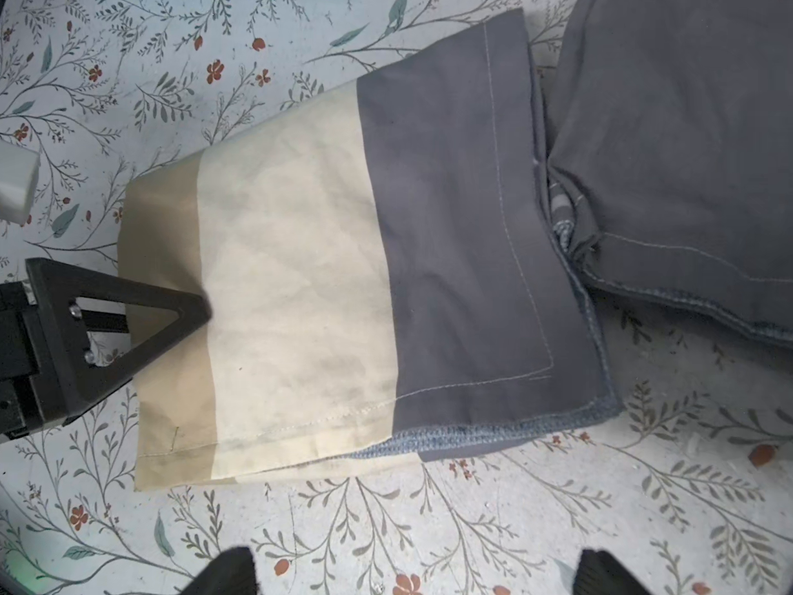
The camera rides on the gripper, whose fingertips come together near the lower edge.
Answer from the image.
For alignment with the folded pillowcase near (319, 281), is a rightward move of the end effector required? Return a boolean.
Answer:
false
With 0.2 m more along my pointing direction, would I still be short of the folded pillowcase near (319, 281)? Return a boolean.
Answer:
false
